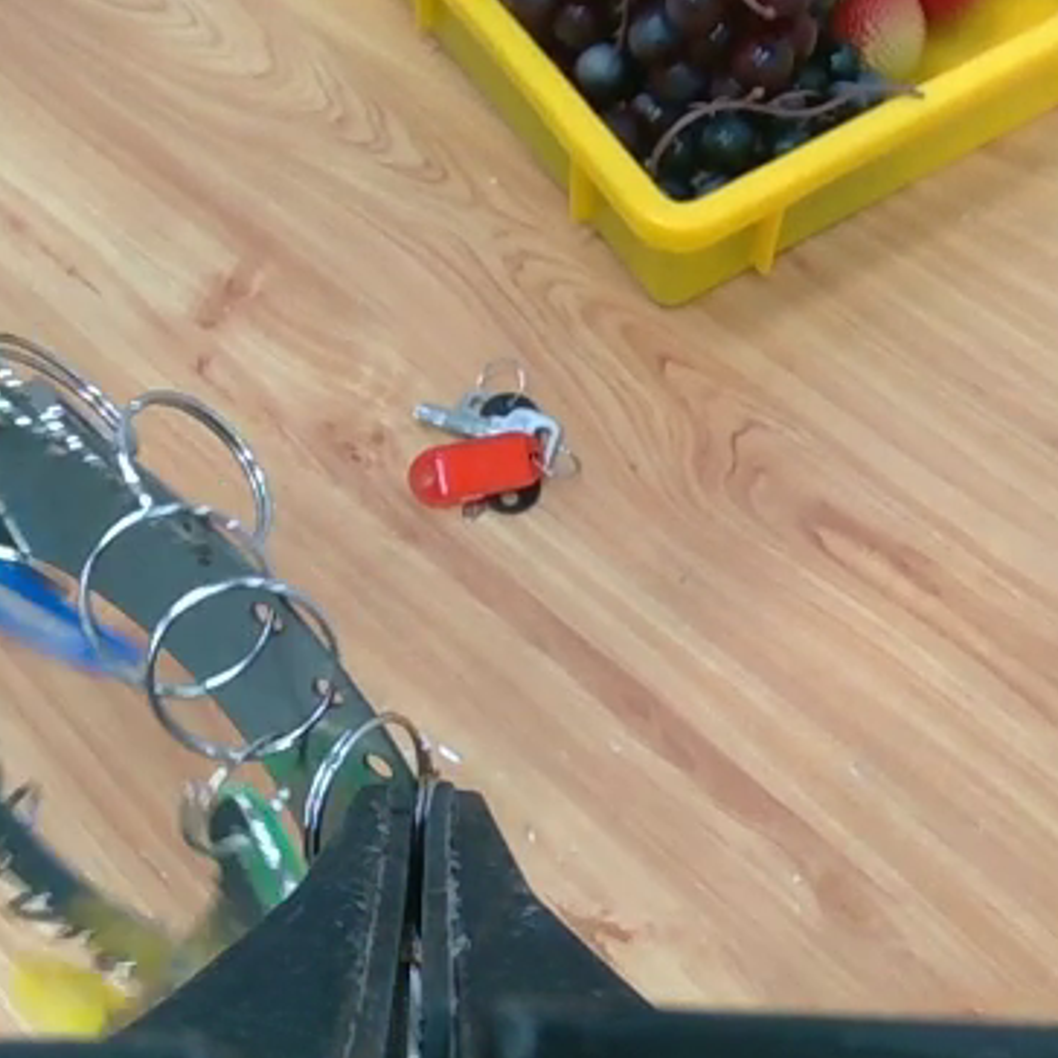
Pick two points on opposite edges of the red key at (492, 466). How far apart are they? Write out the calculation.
True span: about 4.6 cm
Edge pixels: (409, 482), (538, 458)
Apparent span = sqrt((538 - 409)^2 + (482 - 458)^2) = 131 px
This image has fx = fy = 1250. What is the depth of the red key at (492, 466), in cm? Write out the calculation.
Distance = focal length * true span / apparent span = 1250 * 4.6 / 131 = 43.9 cm
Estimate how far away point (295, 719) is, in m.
0.145
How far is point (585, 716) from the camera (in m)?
0.412
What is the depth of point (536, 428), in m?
0.450
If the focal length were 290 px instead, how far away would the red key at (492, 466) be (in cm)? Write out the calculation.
Distance = focal length * true span / apparent span = 290 * 4.6 / 131 = 10.2 cm
